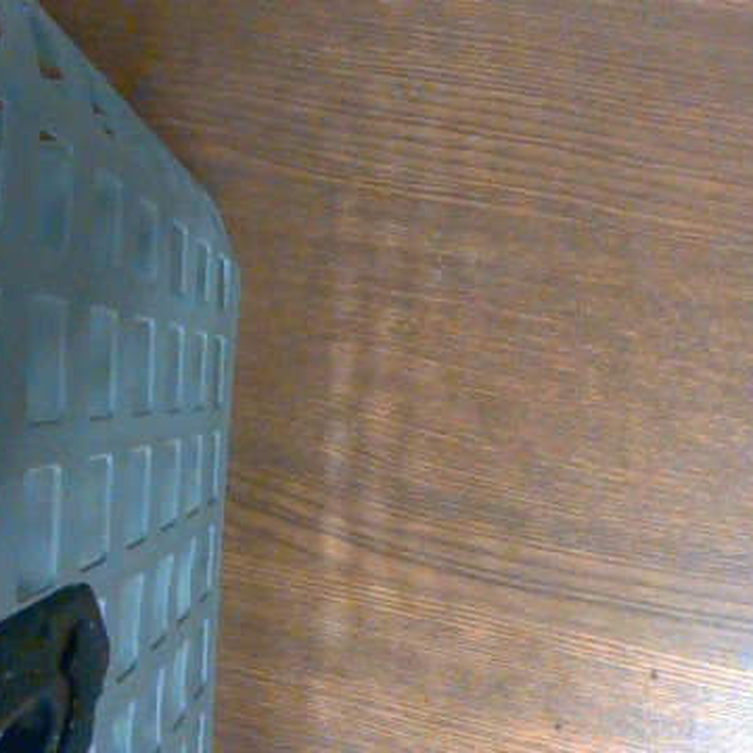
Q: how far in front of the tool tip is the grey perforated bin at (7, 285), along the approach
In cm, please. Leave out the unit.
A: 5.5
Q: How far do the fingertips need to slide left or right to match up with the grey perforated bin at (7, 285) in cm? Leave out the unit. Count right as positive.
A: -8.5
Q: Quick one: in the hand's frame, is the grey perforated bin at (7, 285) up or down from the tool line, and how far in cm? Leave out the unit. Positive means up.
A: 3.1
